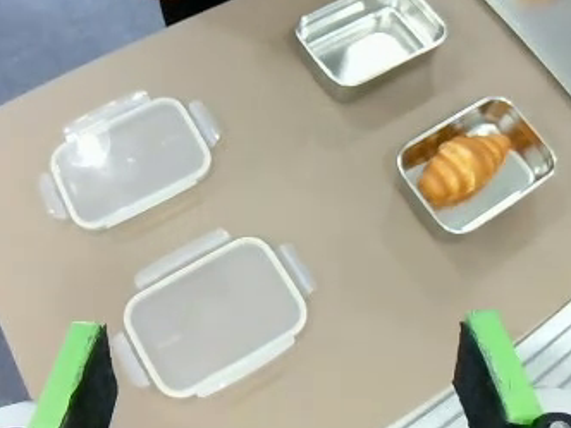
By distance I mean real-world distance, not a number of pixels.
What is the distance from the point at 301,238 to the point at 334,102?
0.193 m

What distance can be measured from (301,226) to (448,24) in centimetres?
38.3

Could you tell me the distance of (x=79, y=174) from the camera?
29.31 inches

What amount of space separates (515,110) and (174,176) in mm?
432

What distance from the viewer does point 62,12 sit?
192.6cm

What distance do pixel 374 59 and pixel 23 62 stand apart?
1428 mm

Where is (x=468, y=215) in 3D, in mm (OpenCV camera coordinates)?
(225, 4, 746)

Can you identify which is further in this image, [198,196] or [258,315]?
[198,196]

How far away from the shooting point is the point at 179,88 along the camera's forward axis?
80.2 cm

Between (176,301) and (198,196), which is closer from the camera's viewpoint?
(176,301)

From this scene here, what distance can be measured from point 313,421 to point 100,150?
0.415m

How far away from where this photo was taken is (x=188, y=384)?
0.663 metres

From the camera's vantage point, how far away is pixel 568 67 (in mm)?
839

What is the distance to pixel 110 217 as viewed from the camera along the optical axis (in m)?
0.723

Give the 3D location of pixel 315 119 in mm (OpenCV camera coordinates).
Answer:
(39, -121, 792)

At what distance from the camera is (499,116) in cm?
76.8

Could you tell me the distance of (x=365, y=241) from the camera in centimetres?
73.3

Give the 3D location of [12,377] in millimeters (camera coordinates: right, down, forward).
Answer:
(-720, 445, 1520)

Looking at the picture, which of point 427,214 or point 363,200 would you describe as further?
point 363,200

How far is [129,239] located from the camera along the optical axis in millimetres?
723

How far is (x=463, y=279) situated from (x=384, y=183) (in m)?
0.153
